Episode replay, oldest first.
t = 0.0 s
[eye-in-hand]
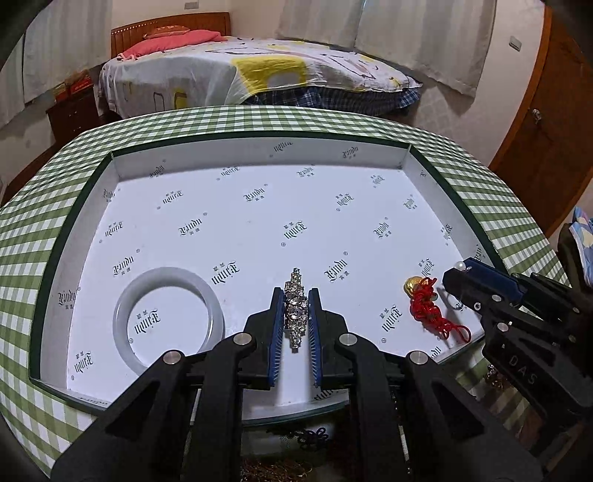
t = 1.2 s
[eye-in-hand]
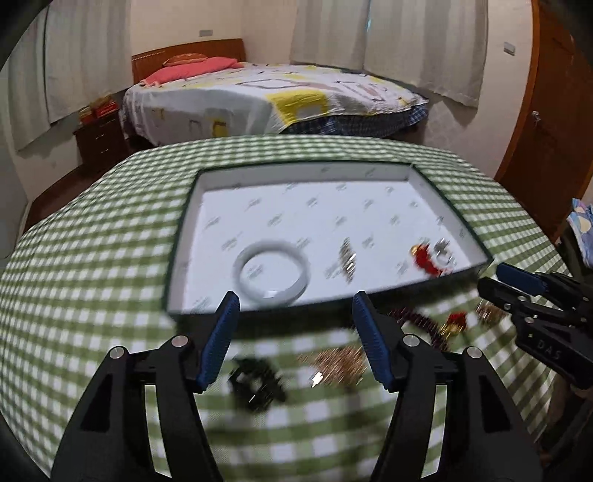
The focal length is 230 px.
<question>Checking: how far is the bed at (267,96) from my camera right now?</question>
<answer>48.6 cm.</answer>
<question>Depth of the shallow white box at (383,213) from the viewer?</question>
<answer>27.8 cm.</answer>
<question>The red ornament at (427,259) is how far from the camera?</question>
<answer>21.4 cm.</answer>
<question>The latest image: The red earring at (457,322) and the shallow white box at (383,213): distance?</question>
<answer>16.4 cm.</answer>
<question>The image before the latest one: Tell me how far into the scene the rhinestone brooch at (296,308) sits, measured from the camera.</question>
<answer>12.3 cm.</answer>
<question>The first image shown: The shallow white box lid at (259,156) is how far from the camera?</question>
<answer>20.7 cm.</answer>
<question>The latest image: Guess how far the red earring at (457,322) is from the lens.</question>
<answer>16.4 cm.</answer>
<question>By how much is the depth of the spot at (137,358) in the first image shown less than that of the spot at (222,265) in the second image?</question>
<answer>12.3 cm.</answer>
